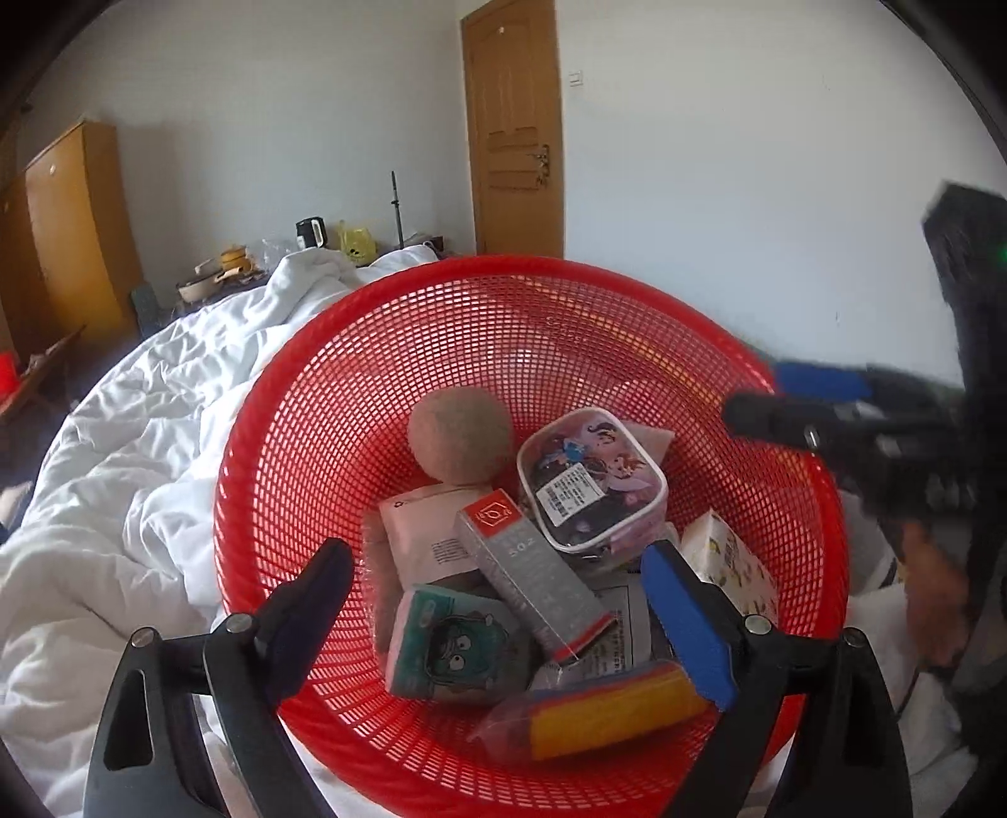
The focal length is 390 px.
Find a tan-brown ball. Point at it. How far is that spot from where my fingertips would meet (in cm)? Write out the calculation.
Where the fingertips would meet: pixel (496, 534), depth ~ 13.1 cm
Tan-brown ball: pixel (459, 435), depth ~ 21.8 cm
Forward = object depth - fingertip depth = 21.8 - 13.1 = 8.7 cm
Right of the fingertips ~ -2.1 cm
Down from the fingertips ~ -3.4 cm
Total distance = sqrt(forward**2 + right**2 + down**2) = sqrt(8.7**2 + (-2.1)**2 + (-3.4)**2) = 9.6 cm
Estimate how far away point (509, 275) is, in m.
0.260
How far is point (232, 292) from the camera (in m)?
1.461
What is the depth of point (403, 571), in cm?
18.9
